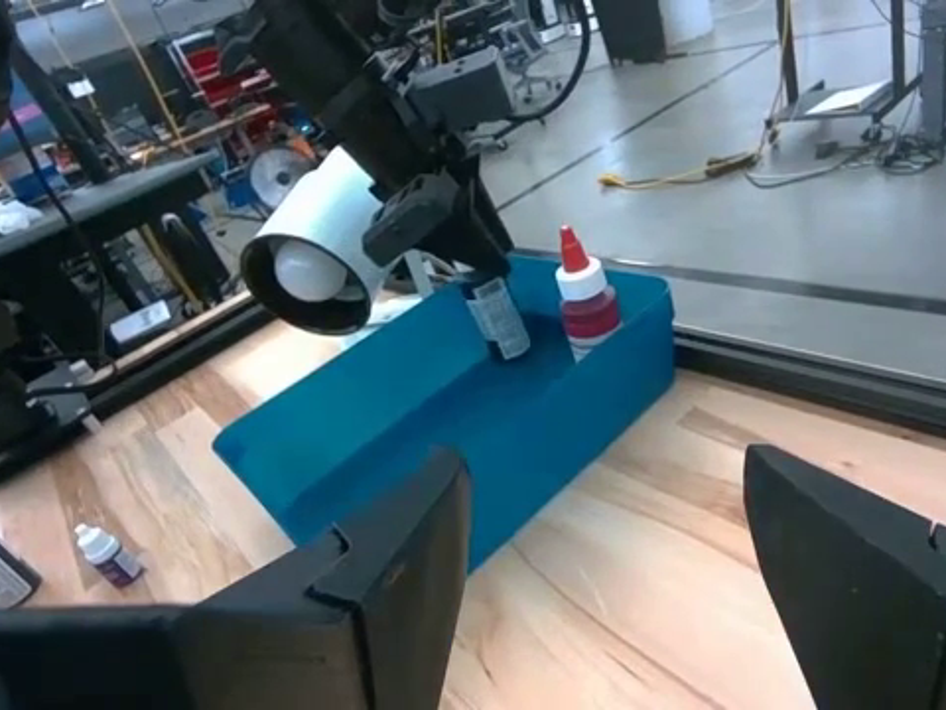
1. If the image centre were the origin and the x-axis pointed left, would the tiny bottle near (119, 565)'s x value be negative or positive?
positive
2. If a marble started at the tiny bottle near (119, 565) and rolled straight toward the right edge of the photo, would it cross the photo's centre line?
yes
